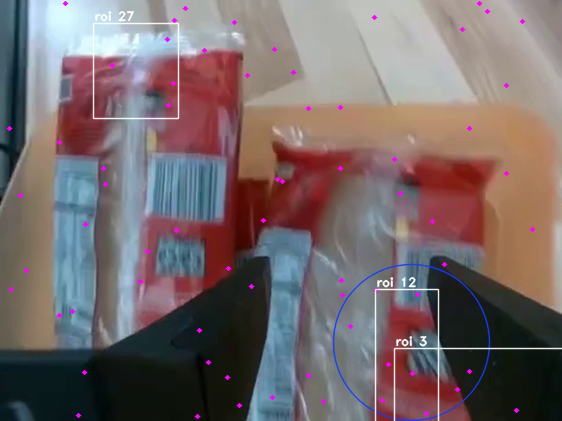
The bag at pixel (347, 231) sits 5 cm from the gripper's fingertips.
